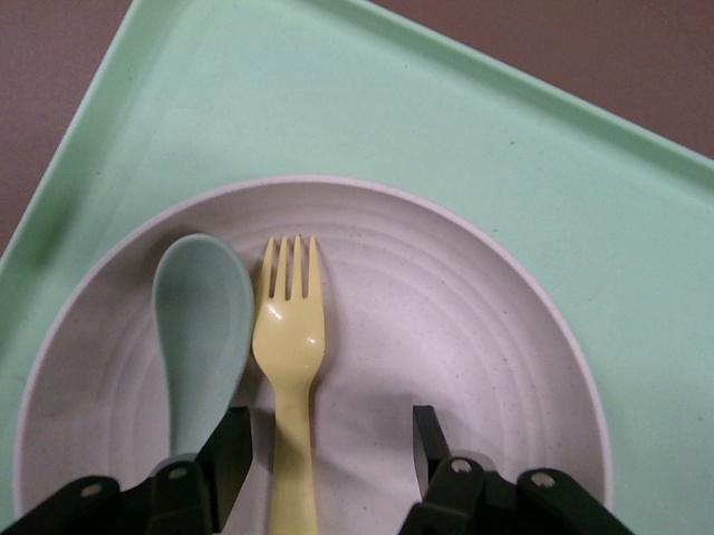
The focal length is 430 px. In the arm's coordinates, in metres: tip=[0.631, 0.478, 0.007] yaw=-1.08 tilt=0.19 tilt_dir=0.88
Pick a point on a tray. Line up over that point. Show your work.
Tray: at (212, 94)
Where the gripper would land: (331, 424)
Error right in the picture ≈ -0.050 m
Error up in the picture ≈ 0.136 m
Picture right, in the arm's axes = (cos(yaw), sin(yaw)) = (cos(-1.08), sin(-1.08)) = (0.471, -0.882)
Picture up, in the arm's axes = (-sin(yaw), cos(yaw)) = (0.882, 0.471)
Move = error right × picture right + error up × picture up = -0.050 × (0.471, -0.882) + 0.136 × (0.882, 0.471) = (0.096, 0.108) m
New position = tip + move = (0.631, 0.478) + (0.096, 0.108) = (0.727, 0.586) m
Length of the move = √(0.096² + 0.108²) = 0.144 m
Lined up to begin with (within 0.02 m)? 0.144 ≥ 0.02, so no
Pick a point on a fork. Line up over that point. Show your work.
Fork: at (288, 333)
Where the gripper would land: (331, 424)
Error right in the picture ≈ -0.015 m
Error up in the picture ≈ 0.035 m
Picture right, in the arm's axes = (cos(yaw), sin(yaw)) = (cos(-1.08), sin(-1.08)) = (0.471, -0.882)
Picture up, in the arm's axes = (-sin(yaw), cos(yaw)) = (0.882, 0.471)
Move = error right × picture right + error up × picture up = -0.015 × (0.471, -0.882) + 0.035 × (0.882, 0.471) = (0.024, 0.030) m
New position = tip + move = (0.631, 0.478) + (0.024, 0.030) = (0.655, 0.508) m
Length of the move = √(0.024² + 0.030²) = 0.038 m
Lined up to begin with (within 0.02 m)? 0.038 ≥ 0.02, so no
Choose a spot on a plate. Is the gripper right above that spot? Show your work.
Plate: at (440, 322)
Where the gripper would land: (331, 424)
Error right in the picture ≈ 0.042 m
Error up in the picture ≈ 0.039 m
Picture right, in the arm's axes = (cos(yaw), sin(yaw)) = (cos(-1.08), sin(-1.08)) = (0.471, -0.882)
Picture up, in the arm's axes = (-sin(yaw), cos(yaw)) = (0.882, 0.471)
Move = error right × picture right + error up × picture up = 0.042 × (0.471, -0.882) + 0.039 × (0.882, 0.471) = (0.054, -0.019) m
New position = tip + move = (0.631, 0.478) + (0.054, -0.019) = (0.685, 0.459) m
Length of the move = √(0.054² + (-0.019)²) = 0.057 m
Lined up (within 0.02 m)? 0.057 ≥ 0.02, so no
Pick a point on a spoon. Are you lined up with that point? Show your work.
Spoon: at (202, 279)
Where the gripper would land: (331, 424)
Error right in the picture ≈ -0.046 m
Error up in the picture ≈ 0.056 m
Picture right, in the arm's axes = (cos(yaw), sin(yaw)) = (cos(-1.08), sin(-1.08)) = (0.471, -0.882)
Picture up, in the arm's axes = (-sin(yaw), cos(yaw)) = (0.882, 0.471)
Move = error right × picture right + error up × picture up = -0.046 × (0.471, -0.882) + 0.056 × (0.882, 0.471) = (0.028, 0.067) m
New position = tip + move = (0.631, 0.478) + (0.028, 0.067) = (0.659, 0.545) m
Length of the move = √(0.028² + 0.067²) = 0.073 m
Lined up (within 0.02 m)? 0.073 ≥ 0.02, so no
